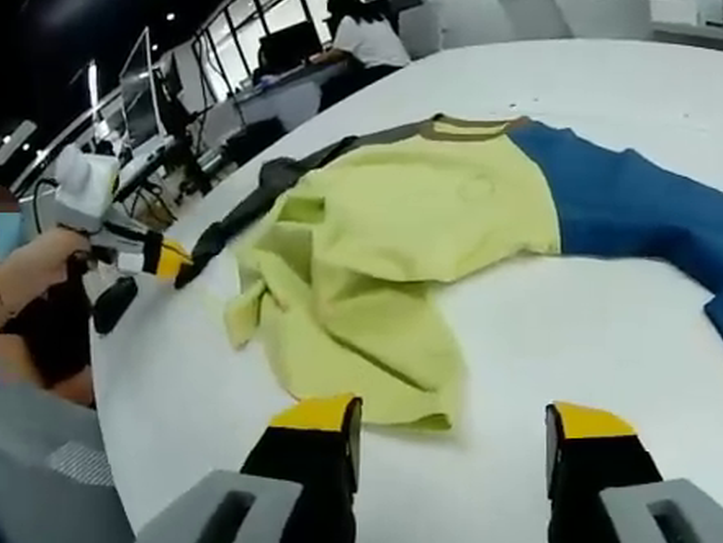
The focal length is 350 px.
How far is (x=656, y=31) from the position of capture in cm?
91.0

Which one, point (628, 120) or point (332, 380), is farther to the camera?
point (628, 120)

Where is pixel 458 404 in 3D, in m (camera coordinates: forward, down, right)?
(0.145, 0.062, 0.042)

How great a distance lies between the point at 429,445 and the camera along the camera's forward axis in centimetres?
13.7

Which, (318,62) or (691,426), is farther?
(318,62)

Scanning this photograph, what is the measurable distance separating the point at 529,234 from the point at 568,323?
67 millimetres

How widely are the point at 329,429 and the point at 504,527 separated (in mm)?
81

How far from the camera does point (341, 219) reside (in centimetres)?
21.5

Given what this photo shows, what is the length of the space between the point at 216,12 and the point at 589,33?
5259 mm

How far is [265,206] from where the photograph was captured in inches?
15.94

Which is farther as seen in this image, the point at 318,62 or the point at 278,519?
the point at 318,62

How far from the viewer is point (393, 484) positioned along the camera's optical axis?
0.131 meters

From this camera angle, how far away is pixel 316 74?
1.839 metres

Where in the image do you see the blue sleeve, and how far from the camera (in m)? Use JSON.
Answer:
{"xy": [687, 239], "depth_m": 0.123}

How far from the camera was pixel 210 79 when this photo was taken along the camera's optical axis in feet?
16.948

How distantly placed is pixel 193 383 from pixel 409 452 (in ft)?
0.583

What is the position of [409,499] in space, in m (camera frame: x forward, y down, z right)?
(0.123, 0.097, 0.014)

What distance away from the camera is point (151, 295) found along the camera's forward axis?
38.9cm
